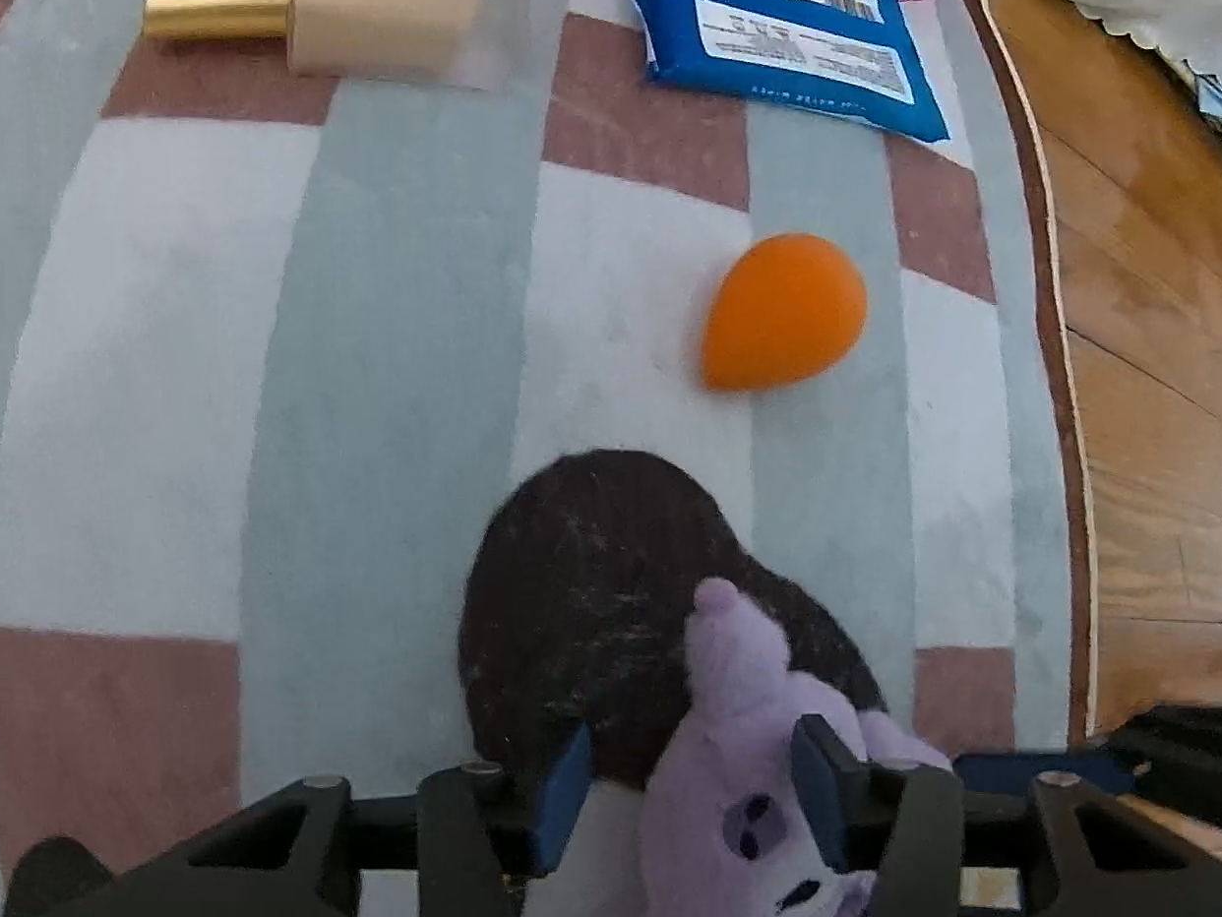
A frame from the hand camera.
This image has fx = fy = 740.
Input: Sorting by position in the frame with the highest in the image listed first, which of the blue wipes pack at [785, 45] or the orange egg-shaped sponge at [780, 312] comes first?
[A] the orange egg-shaped sponge [B] the blue wipes pack
Output: [B] the blue wipes pack
Input: If the picture were mirrored top-to-bottom, would the blue wipes pack at [785, 45] then sit nearer the bottom edge than the orange egg-shaped sponge at [780, 312]?
[A] yes [B] no
Output: [A] yes
